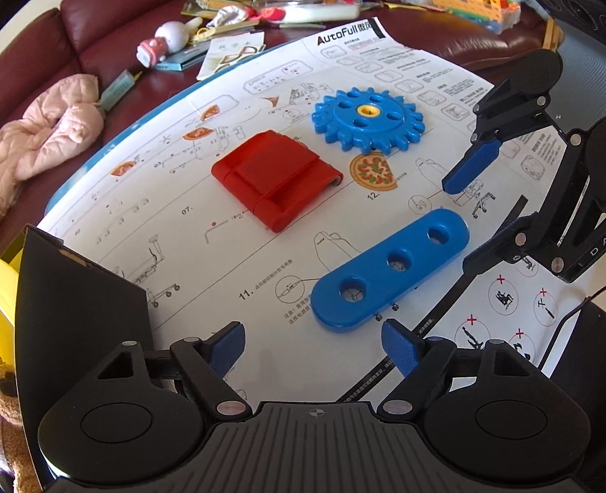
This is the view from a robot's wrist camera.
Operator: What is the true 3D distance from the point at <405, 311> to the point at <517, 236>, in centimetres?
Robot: 9.5 cm
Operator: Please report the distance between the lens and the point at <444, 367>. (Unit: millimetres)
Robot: 82 mm
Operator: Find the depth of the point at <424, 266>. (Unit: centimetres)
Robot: 18.3 cm
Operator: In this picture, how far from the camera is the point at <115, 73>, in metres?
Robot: 0.543 m
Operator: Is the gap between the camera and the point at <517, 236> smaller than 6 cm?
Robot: No
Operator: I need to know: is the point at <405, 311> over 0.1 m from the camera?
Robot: Yes
